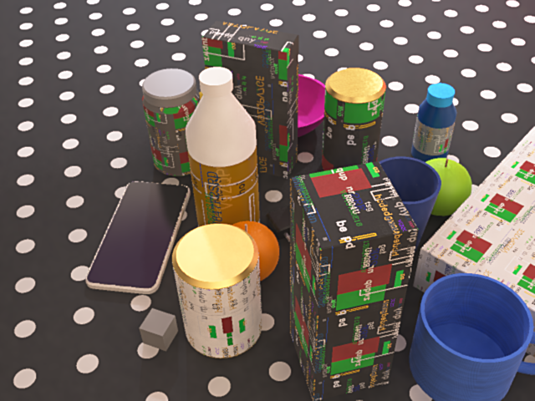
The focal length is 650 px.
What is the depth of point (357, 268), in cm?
45.5
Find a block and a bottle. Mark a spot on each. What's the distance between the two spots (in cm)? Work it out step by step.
Block: pixel (159, 329), depth: about 59.9 cm
Bottle: pixel (222, 154), depth: about 61.0 cm
Offset in the image plane: about 17.3 cm
Depth offset = 61.0 - 59.9 = 1.1 cm
Total distance = sqrt(offset in the image plane^2 + depth offset^2) = sqrt(17.3^2 + 1.1^2) = 17.3 cm
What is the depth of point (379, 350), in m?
0.537
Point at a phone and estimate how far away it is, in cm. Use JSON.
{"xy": [139, 238], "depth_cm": 70.5}
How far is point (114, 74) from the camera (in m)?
0.957
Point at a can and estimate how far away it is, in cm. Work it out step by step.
Position in the image: (352, 118)
Edge pixels: (323, 118), (381, 121)
Span in pixels = sqrt((381 - 323)^2 + (121 - 118)^2) = 58 px
Real span: about 6.4 cm
Depth = focal length * real span / span in pixels = 650 * 6.4 / 58 = 71.7 cm
